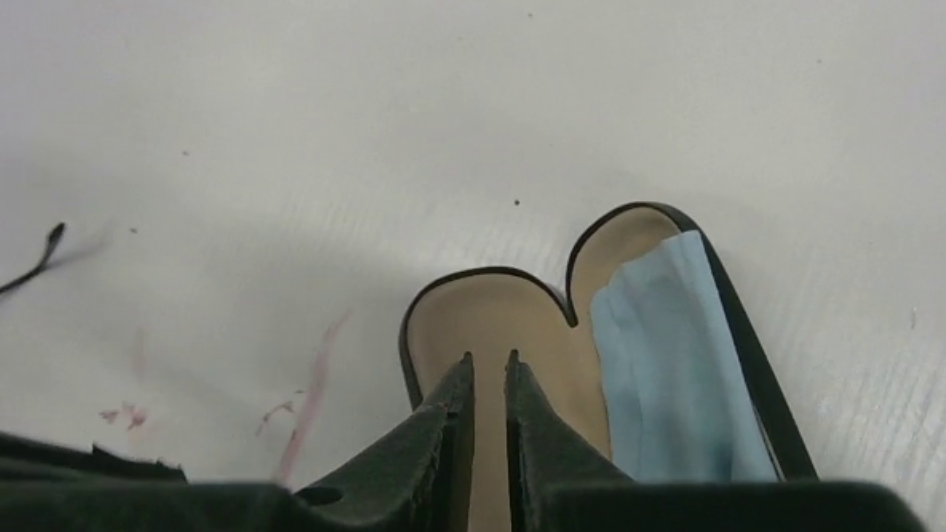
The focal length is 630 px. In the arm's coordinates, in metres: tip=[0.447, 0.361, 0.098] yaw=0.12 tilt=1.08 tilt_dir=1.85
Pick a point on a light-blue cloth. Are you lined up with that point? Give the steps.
Light-blue cloth: at (679, 406)
Where the gripper would land if it went straight down: (560, 388)
Offset right in the image ≈ 0.041 m
Offset up in the image ≈ -0.007 m
Image right, in the arm's axes = (cos(yaw), sin(yaw)) = (cos(0.12), sin(0.12)) = (0.993, 0.120)
Image up, in the arm's axes = (-sin(yaw), cos(yaw)) = (-0.120, 0.993)
Move = offset right × image right + offset up × image up = 0.041 × (0.993, 0.120) + (-0.007) × (-0.120, 0.993) = (0.042, -0.002) m
Goal = tip + move = (0.447, 0.361) + (0.042, -0.002) = (0.489, 0.359) m
Length of the move = √(0.042² + (-0.002)²) = 0.042 m
Lined up (within 0.02 m)? 0.042 ≥ 0.02, so no
